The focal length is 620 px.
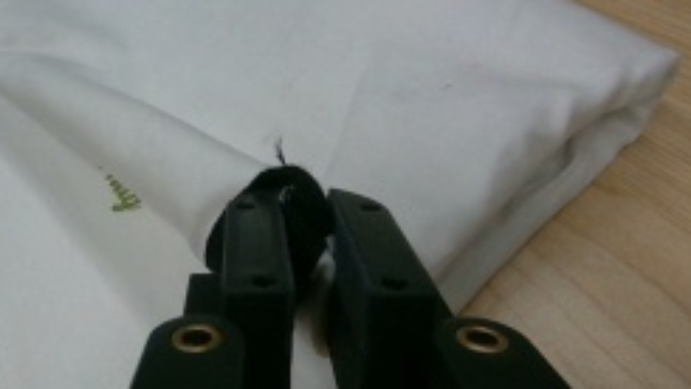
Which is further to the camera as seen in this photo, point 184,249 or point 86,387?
point 184,249

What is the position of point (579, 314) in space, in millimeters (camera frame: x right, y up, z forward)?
(52, -27, 148)

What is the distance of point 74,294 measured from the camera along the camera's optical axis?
0.156 m

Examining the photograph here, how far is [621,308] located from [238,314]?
0.106m

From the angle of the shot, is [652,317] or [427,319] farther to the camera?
[652,317]

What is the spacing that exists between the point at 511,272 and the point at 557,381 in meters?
0.085

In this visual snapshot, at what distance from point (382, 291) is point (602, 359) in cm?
8.7

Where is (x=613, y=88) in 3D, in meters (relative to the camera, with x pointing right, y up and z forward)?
(0.057, 0.023, 0.143)

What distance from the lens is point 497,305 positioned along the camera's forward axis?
0.474ft

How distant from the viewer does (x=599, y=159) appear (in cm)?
16.8

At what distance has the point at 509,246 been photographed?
0.149 metres

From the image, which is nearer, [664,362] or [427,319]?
[427,319]

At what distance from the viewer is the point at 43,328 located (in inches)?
5.93

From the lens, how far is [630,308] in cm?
14.8

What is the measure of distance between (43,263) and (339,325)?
0.114 m

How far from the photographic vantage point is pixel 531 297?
0.492ft

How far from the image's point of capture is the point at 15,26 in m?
0.200

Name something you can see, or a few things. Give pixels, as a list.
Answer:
- cloth (241, 18)
